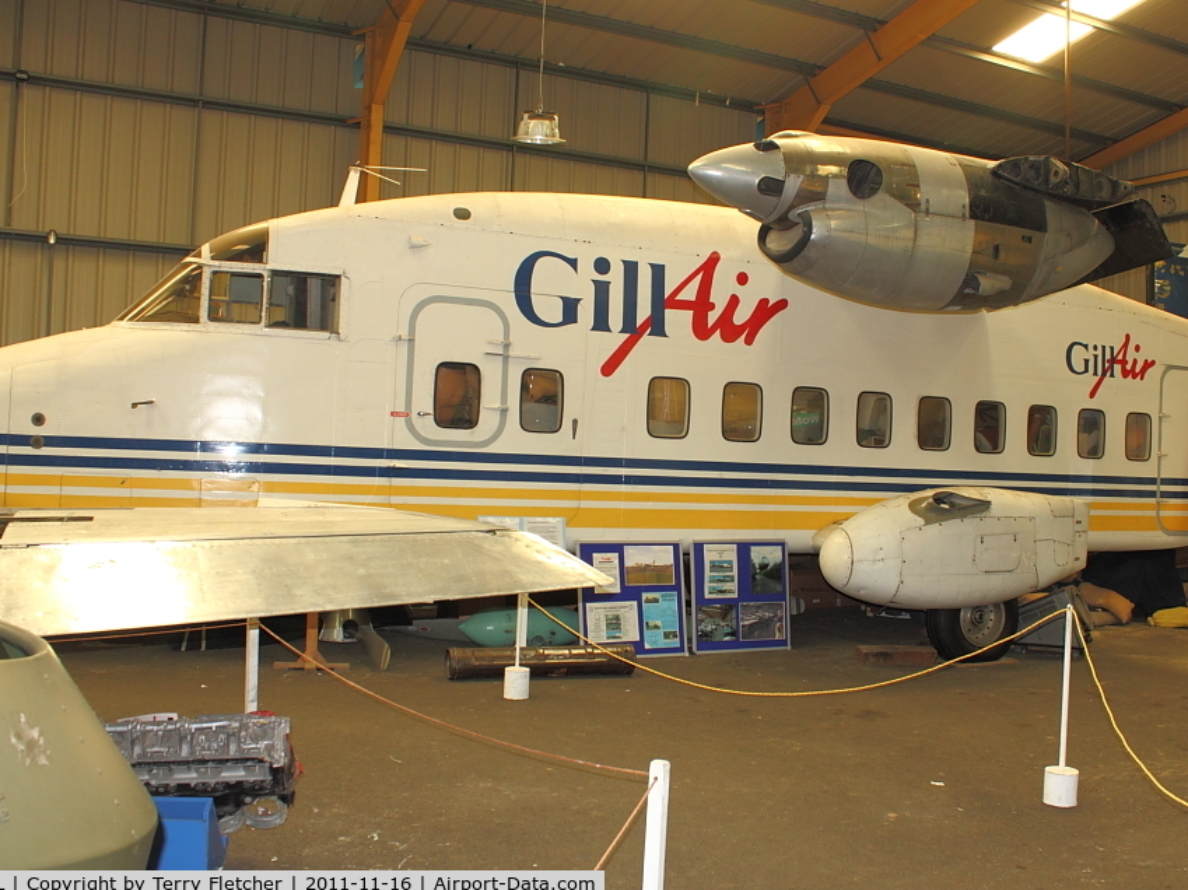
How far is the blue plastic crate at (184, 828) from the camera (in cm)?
404.3
